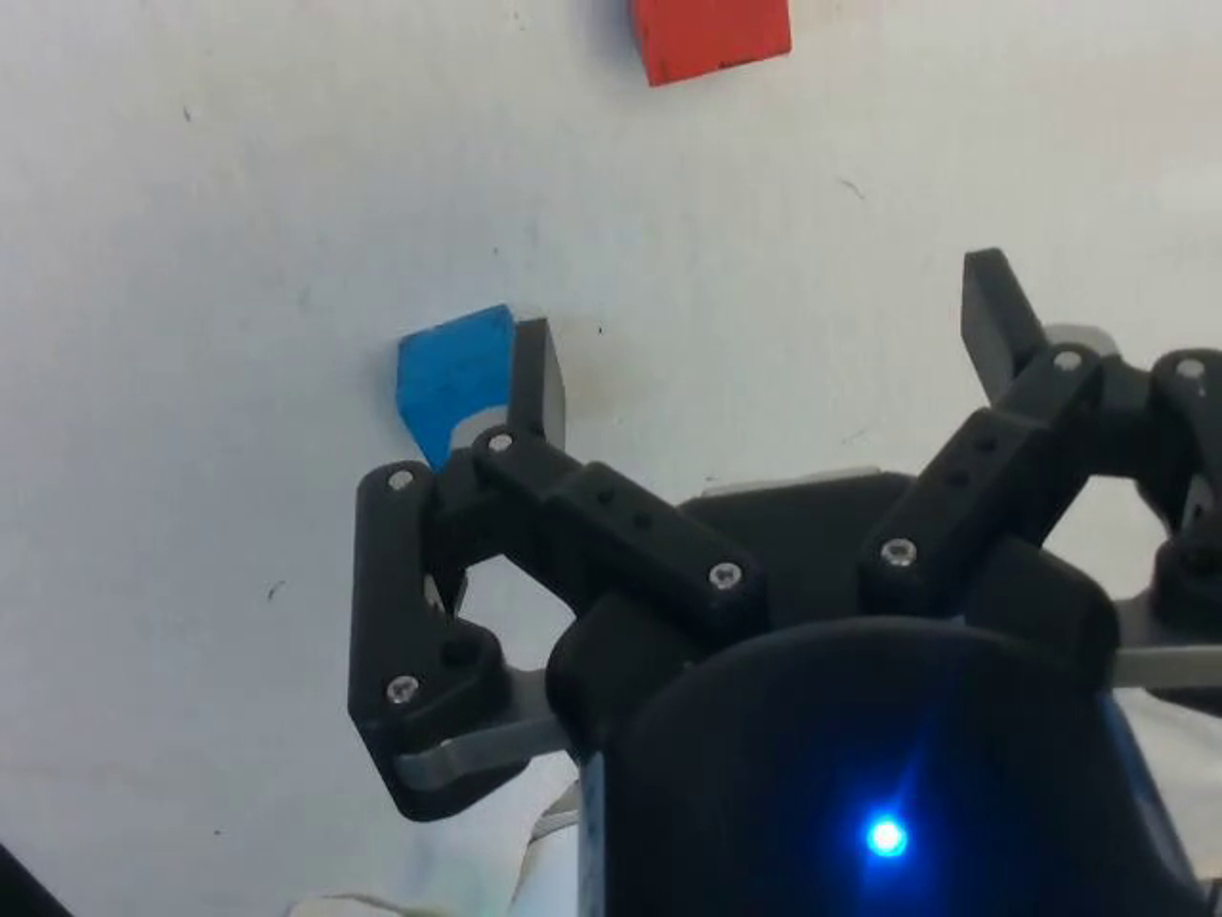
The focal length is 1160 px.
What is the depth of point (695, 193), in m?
0.471
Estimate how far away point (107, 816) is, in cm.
68.9
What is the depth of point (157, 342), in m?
0.489
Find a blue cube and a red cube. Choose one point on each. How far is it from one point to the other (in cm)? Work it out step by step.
Blue cube: pixel (453, 373), depth ≈ 46.5 cm
Red cube: pixel (711, 37), depth ≈ 38.3 cm
Gap in the image plane ≈ 14.1 cm
Depth gap = 46.5 - 38.3 = 8.2 cm
Distance = √(gap in the image plane² + depth gap²) = √(14.1² + 8.2²) = 16.3 cm
